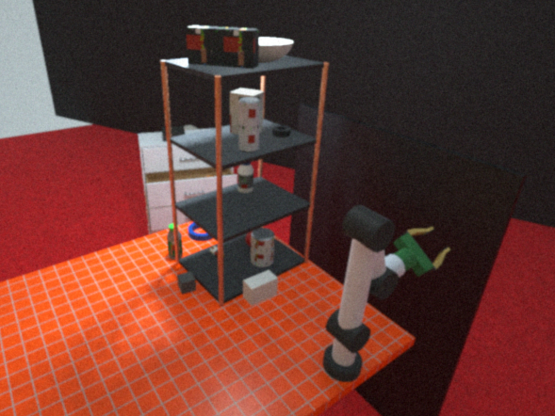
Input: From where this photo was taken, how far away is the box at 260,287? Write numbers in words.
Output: One hundred fourteen centimetres.
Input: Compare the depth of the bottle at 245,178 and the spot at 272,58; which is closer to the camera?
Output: The spot at 272,58.
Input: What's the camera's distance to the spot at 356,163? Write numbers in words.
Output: One hundred fifty centimetres.
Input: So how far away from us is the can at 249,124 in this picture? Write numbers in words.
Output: Ninety-eight centimetres.
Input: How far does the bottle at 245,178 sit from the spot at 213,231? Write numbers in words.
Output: Twenty-five centimetres.
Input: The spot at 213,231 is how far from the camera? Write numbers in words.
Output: One hundred seven centimetres.
